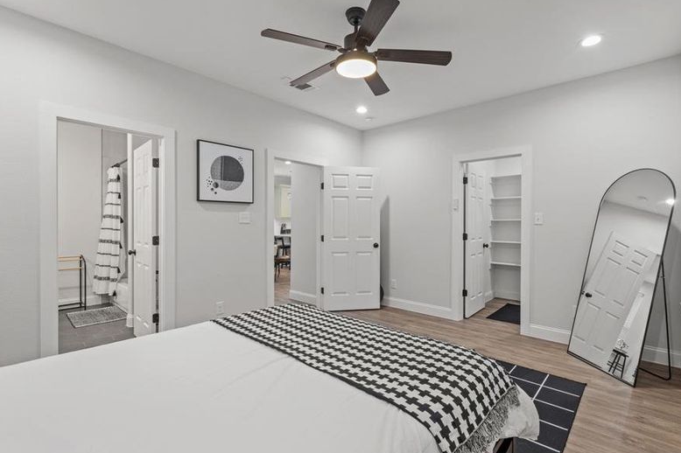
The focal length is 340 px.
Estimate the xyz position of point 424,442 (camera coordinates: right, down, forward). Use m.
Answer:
(0.26, 0.65, 1.01)

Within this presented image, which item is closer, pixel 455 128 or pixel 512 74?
pixel 512 74

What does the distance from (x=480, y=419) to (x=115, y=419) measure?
1.24 metres

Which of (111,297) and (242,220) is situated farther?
(111,297)

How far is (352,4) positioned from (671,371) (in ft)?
12.8

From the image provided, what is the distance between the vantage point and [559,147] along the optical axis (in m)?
3.47

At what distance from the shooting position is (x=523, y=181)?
3732mm

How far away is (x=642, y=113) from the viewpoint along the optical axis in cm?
299

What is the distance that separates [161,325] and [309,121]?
293cm

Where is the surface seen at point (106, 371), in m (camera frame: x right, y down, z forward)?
(-0.95, 0.59, 1.45)

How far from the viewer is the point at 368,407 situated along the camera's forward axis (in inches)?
44.5

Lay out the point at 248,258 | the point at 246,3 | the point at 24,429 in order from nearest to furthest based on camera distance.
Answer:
the point at 24,429, the point at 246,3, the point at 248,258

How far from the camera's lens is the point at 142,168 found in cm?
372

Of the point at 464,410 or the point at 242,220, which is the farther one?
the point at 242,220

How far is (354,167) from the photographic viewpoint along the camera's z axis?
490cm

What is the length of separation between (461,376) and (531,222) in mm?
2910

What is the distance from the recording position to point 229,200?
3718 mm

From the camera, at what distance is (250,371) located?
1416mm

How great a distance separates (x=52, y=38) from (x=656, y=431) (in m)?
4.92

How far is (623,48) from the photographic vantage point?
2.72 m

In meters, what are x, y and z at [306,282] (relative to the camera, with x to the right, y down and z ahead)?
(-0.51, 0.89, 5.41)

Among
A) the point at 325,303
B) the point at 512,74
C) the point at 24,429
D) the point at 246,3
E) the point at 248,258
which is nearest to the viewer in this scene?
the point at 24,429

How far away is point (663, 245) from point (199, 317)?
13.8ft
